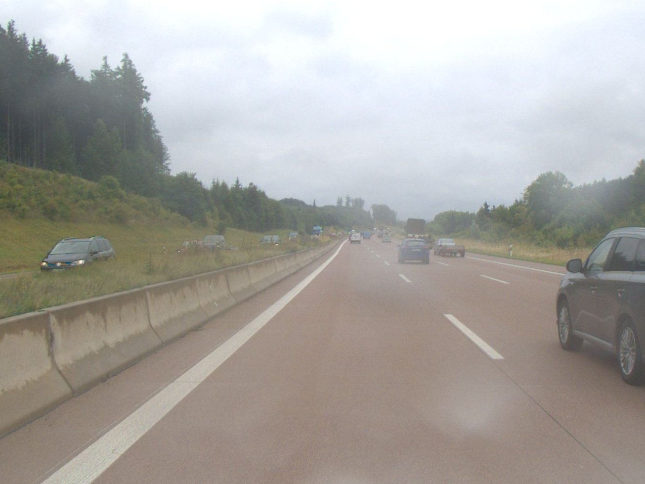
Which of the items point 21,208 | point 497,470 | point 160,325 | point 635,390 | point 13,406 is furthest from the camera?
point 21,208

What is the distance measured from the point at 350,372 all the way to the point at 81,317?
9.88 feet

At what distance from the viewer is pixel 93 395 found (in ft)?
26.3

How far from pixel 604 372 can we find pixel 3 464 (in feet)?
21.6

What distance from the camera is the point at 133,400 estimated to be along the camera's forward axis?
778cm

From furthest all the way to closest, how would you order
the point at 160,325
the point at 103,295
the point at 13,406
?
1. the point at 160,325
2. the point at 103,295
3. the point at 13,406

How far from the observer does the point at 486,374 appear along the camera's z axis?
8972mm

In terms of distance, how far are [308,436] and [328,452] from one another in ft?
1.35

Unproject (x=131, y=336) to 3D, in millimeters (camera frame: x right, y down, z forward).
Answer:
(-2371, 1123, 10154)

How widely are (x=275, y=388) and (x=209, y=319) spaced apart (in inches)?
255

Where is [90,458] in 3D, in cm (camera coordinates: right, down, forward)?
(-163, 145, 577)

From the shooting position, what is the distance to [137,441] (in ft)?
20.4

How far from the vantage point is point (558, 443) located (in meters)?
5.94

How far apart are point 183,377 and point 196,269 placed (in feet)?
21.8

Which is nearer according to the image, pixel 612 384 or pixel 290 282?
pixel 612 384

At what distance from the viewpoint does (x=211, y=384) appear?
28.0 feet

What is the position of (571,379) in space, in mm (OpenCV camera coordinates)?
(2739, 1452, 8647)

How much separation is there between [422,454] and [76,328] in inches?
167

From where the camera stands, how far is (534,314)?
53.2ft

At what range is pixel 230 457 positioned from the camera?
18.8 feet

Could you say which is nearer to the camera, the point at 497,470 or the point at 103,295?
the point at 497,470

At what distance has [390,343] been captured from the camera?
460 inches

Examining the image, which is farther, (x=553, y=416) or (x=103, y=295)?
(x=103, y=295)
